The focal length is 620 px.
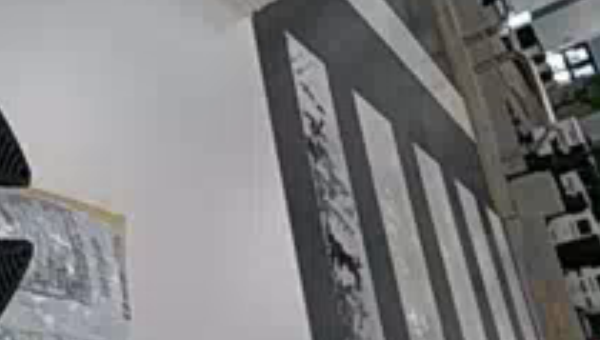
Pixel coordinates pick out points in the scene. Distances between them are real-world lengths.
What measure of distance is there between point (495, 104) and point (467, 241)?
3635 mm

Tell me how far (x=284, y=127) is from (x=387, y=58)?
2137 millimetres

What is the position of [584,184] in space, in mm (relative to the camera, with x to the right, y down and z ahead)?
(3982, 225, 9333)

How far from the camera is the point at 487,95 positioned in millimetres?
7527

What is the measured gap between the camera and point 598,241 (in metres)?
8.63

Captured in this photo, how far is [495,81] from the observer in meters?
8.20

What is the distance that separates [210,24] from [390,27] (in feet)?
14.87

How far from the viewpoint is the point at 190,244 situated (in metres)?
0.47

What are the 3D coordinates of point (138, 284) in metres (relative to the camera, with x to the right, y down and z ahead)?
(-0.110, 0.078, 0.409)

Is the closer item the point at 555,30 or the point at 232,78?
the point at 232,78

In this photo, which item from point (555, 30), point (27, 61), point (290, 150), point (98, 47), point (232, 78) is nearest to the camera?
point (27, 61)

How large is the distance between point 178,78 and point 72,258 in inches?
11.25

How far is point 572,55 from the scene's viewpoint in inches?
566.56

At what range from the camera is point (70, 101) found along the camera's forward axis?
1.375 ft

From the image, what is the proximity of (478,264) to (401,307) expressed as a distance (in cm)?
194.4

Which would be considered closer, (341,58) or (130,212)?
(130,212)

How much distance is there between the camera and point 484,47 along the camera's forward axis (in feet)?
24.16

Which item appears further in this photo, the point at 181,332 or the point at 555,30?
the point at 555,30

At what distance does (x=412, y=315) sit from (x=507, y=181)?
3801 mm

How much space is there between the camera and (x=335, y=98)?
3.29m

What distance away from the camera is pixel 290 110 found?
2.71 meters

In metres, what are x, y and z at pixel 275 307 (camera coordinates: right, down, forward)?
(-0.023, 0.124, 0.553)

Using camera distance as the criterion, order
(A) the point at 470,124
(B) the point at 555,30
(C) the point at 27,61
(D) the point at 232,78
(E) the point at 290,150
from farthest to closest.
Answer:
(B) the point at 555,30, (A) the point at 470,124, (E) the point at 290,150, (D) the point at 232,78, (C) the point at 27,61
